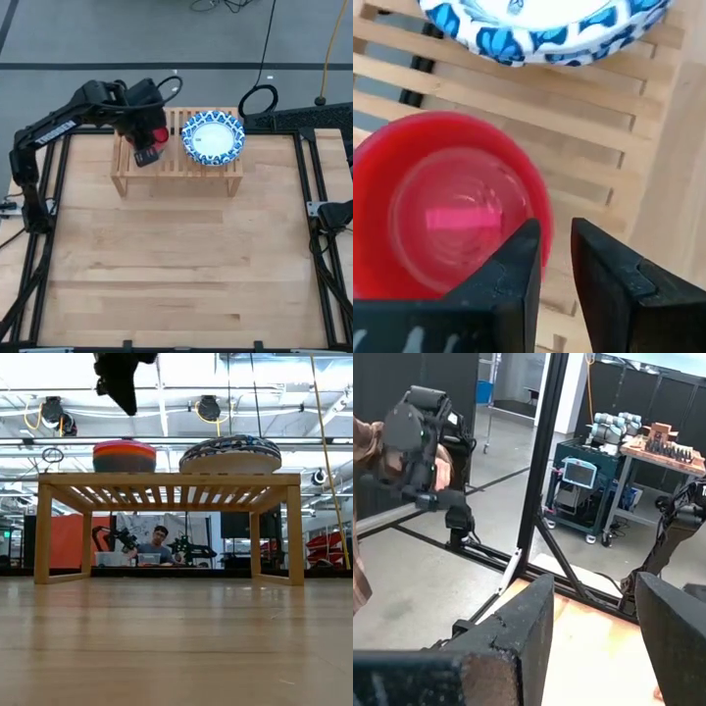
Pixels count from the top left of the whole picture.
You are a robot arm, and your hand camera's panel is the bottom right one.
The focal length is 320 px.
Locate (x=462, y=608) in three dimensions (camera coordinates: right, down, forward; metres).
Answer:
(-0.407, 0.487, 1.997)

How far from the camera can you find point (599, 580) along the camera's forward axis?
3.475ft

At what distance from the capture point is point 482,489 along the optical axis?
12.112 feet

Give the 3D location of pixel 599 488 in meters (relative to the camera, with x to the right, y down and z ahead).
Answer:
(0.653, -0.375, 2.874)

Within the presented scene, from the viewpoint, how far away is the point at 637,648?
2.654ft

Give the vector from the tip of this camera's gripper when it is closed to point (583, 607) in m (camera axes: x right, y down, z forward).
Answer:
(0.141, 0.212, 0.817)

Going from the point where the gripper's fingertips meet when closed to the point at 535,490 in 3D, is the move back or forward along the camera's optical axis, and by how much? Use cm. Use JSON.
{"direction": "forward", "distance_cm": 77.0}

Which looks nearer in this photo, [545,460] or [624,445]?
[545,460]

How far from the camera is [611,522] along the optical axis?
2933 millimetres

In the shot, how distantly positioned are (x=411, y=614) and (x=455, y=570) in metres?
0.490

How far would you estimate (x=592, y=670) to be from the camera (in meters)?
0.731

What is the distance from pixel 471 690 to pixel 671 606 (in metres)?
0.056

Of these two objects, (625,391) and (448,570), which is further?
(625,391)

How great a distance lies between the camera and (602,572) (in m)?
2.590

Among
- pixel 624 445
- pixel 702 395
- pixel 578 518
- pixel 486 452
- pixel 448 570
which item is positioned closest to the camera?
pixel 448 570

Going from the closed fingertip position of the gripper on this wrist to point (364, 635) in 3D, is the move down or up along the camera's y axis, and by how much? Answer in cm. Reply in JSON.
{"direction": "down", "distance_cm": 53.3}

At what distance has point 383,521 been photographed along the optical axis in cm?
274.9

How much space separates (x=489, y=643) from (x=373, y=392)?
2791 millimetres

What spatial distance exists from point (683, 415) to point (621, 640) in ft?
13.168

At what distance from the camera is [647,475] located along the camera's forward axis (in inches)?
140.45

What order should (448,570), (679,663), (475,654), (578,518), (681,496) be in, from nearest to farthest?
(475,654)
(679,663)
(681,496)
(448,570)
(578,518)

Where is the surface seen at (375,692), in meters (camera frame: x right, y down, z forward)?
(-0.017, 0.018, 0.038)

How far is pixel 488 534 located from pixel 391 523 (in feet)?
2.583

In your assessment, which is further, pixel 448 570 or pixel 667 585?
pixel 448 570

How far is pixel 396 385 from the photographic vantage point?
8.358ft

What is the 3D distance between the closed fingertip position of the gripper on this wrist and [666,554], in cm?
69.8

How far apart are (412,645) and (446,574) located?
0.631 meters
